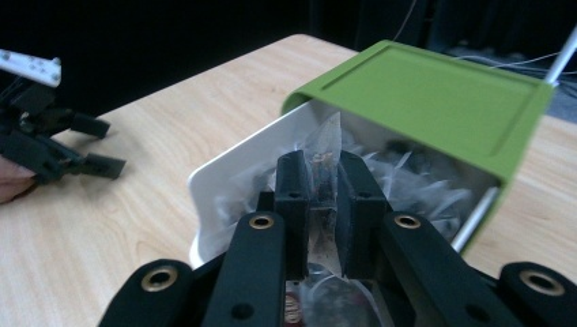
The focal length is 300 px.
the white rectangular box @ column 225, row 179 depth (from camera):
20.1 cm
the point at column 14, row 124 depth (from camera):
26.9 cm
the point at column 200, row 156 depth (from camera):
36.3 cm
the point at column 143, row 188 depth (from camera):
32.6 cm
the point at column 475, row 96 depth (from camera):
20.8 cm
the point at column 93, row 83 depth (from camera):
75.8 cm
